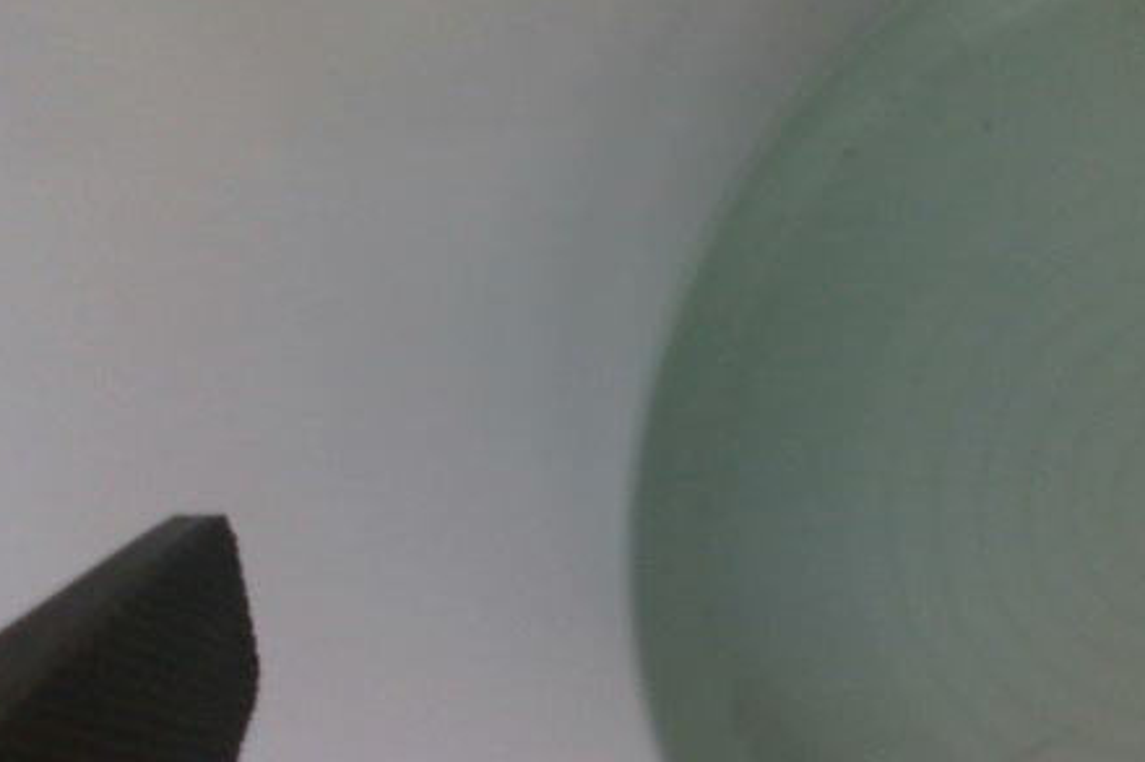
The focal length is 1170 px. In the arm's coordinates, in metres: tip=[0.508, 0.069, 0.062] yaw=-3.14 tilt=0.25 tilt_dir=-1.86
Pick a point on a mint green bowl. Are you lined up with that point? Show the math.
Mint green bowl: at (1099, 263)
Where the gripper would land: (661, 426)
Error right in the picture ≈ 0.069 m
Error up in the picture ≈ 0.021 m
Picture right, in the arm's axes = (cos(yaw), sin(yaw)) = (cos(-3.14), sin(-3.14)) = (-1.000, -0.002)
Picture up, in the arm's axes = (-sin(yaw), cos(yaw)) = (0.002, -1.000)
Move = error right × picture right + error up × picture up = 0.069 × (-1.000, -0.002) + 0.021 × (0.002, -1.000) = (-0.069, -0.021) m
New position = tip + move = (0.508, 0.069) + (-0.069, -0.021) = (0.439, 0.048) m
Length of the move = √((-0.069)² + (-0.021)²) = 0.072 m
Lined up (within 0.02 m)? 0.072 ≥ 0.02, so no
